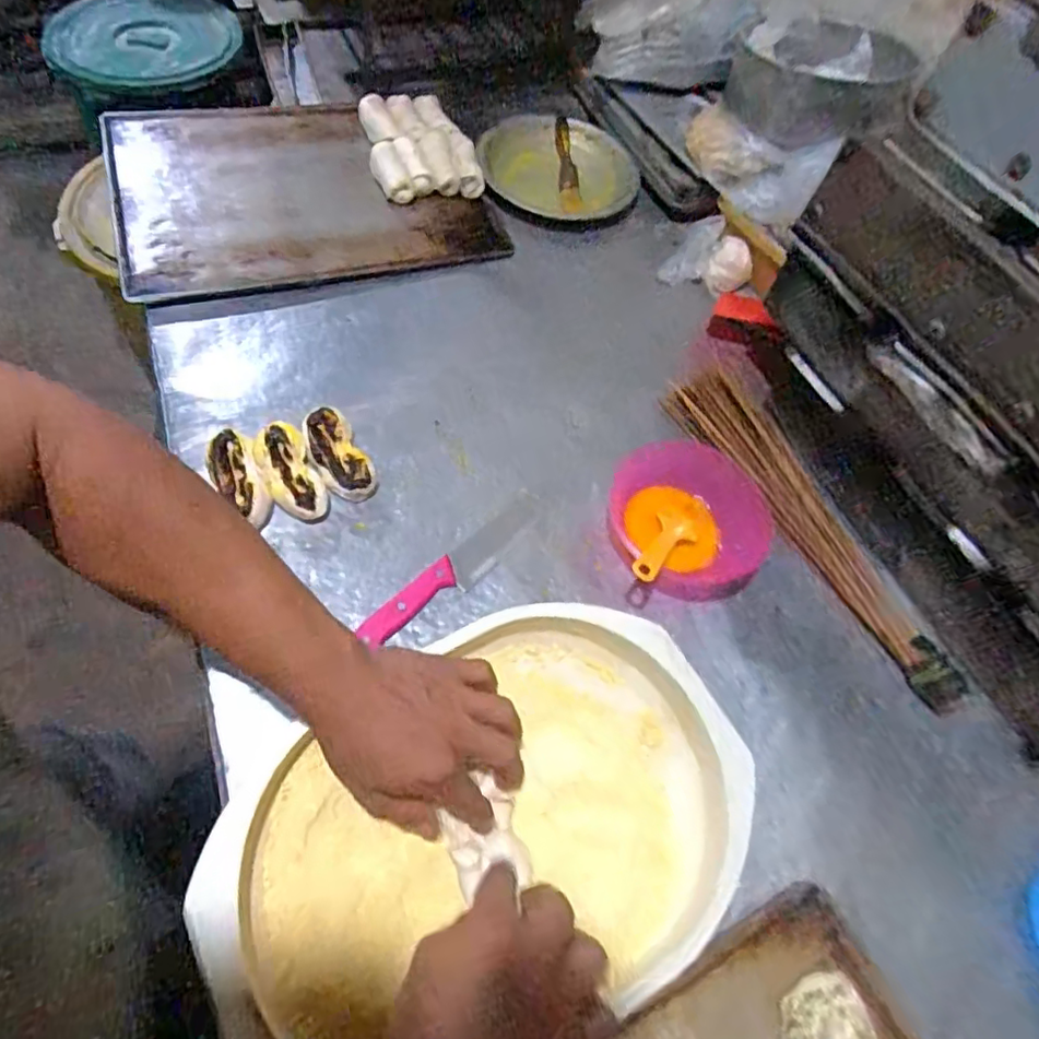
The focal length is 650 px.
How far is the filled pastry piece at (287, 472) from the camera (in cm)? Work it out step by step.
Edge pixels: (267, 424), (313, 522)
True size: about 10.0 cm
Apparent size = sqrt((313 - 267)^2 + (522 - 424)^2) = 108 px
Distance = focal length * true size / apparent size = 650 * 10.0 / 108 = 60.2 cm
